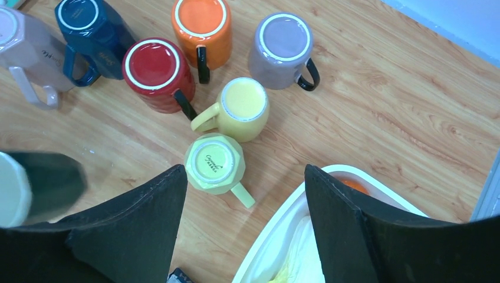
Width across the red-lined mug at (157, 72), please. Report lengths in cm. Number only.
7.8

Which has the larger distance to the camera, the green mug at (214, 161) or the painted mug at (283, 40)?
painted mug

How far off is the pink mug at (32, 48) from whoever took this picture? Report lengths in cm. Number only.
30.9

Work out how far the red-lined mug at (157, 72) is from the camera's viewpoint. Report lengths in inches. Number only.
12.9

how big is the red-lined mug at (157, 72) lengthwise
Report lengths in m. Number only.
0.117

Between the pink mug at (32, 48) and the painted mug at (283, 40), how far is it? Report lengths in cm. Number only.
31.8

